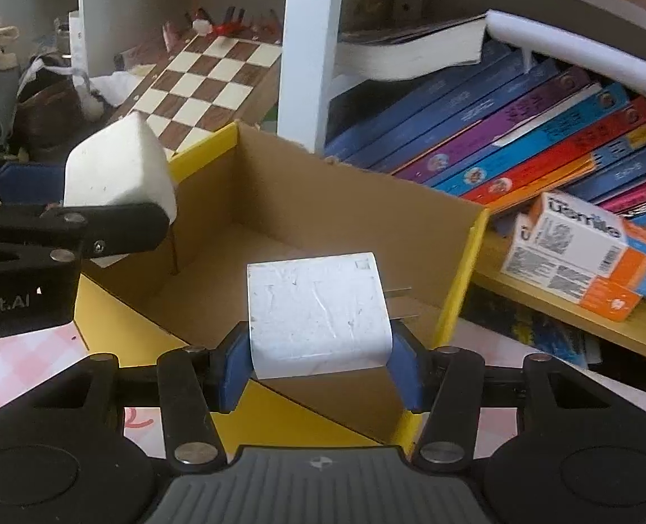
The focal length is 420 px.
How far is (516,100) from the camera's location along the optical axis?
12.96 inches

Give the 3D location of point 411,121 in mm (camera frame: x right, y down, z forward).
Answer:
(87, -137, 390)

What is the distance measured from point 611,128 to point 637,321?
0.196m

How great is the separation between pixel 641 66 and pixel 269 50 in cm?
34.9

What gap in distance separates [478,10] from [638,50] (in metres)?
0.219

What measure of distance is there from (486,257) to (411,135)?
141 mm

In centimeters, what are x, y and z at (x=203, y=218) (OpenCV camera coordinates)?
(-11.2, -4.0, 38.1)

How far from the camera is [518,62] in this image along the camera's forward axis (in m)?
0.312

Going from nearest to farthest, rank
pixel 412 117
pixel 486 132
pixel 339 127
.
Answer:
pixel 486 132
pixel 412 117
pixel 339 127

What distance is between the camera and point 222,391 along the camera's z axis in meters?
0.093

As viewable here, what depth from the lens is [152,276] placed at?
13.43 inches

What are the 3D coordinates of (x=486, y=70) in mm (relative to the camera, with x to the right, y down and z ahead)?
(149, -171, 330)

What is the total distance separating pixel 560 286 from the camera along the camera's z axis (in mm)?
347

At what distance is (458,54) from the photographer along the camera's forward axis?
0.954ft

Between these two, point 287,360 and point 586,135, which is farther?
point 586,135

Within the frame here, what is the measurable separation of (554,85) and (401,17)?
0.272m

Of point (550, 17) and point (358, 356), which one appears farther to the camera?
point (550, 17)

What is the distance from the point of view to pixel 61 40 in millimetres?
647

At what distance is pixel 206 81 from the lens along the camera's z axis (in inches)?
15.41

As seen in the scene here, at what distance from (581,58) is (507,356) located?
0.257 m

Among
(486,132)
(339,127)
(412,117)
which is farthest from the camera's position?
(339,127)

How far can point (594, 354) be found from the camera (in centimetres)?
43.9

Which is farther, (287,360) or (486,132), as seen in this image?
(486,132)
